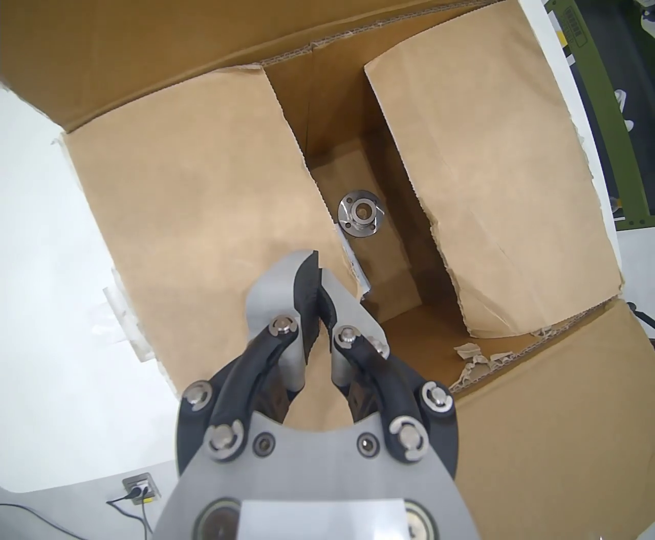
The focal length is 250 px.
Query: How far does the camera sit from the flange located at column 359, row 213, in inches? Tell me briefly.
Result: From the lens, the flange located at column 359, row 213 is about 11.6 inches away.
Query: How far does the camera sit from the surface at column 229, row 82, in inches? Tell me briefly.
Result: From the lens, the surface at column 229, row 82 is about 5.3 inches away.
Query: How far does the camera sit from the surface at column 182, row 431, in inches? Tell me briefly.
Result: From the lens, the surface at column 182, row 431 is about 2.5 inches away.
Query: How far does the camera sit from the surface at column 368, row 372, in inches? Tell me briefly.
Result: From the lens, the surface at column 368, row 372 is about 2.9 inches away.
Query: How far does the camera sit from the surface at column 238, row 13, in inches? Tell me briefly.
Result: From the lens, the surface at column 238, row 13 is about 4.5 inches away.
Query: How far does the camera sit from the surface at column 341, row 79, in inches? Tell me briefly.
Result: From the lens, the surface at column 341, row 79 is about 6.9 inches away.
